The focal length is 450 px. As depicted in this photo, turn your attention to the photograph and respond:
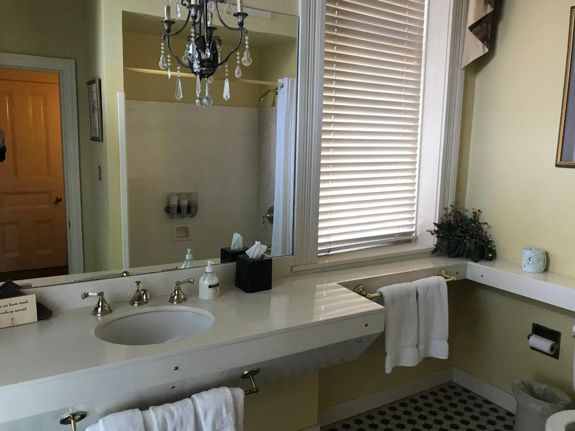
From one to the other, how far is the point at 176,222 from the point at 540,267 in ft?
5.63

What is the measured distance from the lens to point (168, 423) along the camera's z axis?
4.26ft

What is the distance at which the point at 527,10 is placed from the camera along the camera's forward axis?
2227 millimetres

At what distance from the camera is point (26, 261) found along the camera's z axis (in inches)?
60.3

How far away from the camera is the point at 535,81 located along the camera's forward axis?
2222mm

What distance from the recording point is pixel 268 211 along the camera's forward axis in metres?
2.01

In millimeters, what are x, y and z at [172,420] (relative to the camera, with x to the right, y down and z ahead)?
(-333, 595, 1305)

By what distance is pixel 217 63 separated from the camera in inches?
67.5

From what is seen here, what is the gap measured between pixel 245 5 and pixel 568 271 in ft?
6.23

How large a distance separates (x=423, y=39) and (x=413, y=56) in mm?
118

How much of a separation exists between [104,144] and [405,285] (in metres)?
1.40

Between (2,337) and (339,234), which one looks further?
(339,234)

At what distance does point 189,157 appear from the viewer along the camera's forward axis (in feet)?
5.91

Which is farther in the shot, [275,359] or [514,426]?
[514,426]

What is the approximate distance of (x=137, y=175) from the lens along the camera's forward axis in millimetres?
1696

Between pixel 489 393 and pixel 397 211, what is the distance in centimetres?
117

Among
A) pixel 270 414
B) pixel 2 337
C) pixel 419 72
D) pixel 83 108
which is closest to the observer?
pixel 2 337

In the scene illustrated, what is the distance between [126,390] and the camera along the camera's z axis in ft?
4.02

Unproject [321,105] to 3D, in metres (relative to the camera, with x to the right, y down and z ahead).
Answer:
(0.16, -0.50, 2.05)

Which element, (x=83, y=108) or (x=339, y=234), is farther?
(x=339, y=234)

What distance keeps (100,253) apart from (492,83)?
2117 millimetres

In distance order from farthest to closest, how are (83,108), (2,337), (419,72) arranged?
1. (419,72)
2. (83,108)
3. (2,337)

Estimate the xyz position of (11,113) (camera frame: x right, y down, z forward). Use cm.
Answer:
(-89, -33, 146)
